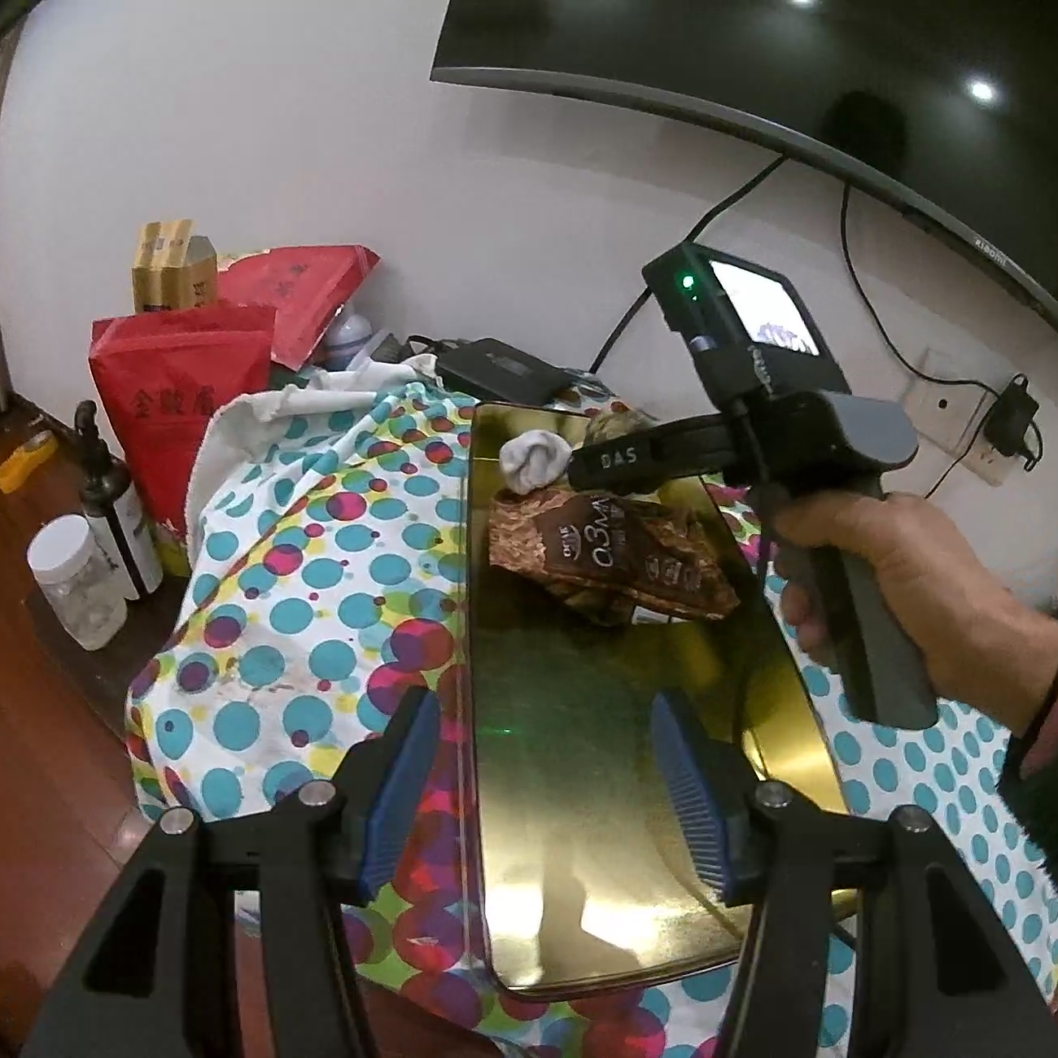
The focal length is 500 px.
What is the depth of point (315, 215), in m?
0.461
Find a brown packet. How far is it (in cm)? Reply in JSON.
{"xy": [610, 562], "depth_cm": 25.3}
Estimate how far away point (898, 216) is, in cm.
28.5
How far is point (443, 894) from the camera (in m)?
0.163
